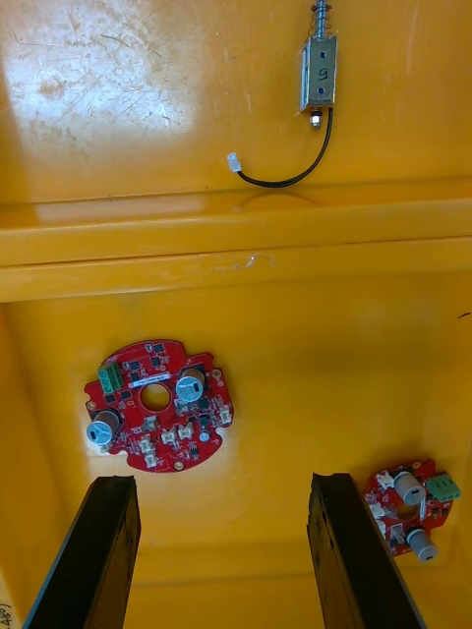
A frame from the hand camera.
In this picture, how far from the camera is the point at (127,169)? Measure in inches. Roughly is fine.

8 inches

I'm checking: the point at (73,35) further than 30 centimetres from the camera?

Nope

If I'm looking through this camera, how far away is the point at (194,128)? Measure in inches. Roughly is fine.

8 inches

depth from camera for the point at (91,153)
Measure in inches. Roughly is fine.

8 inches

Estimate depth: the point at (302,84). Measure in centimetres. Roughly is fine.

19 centimetres

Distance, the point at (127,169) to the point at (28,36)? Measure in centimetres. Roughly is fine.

8 centimetres

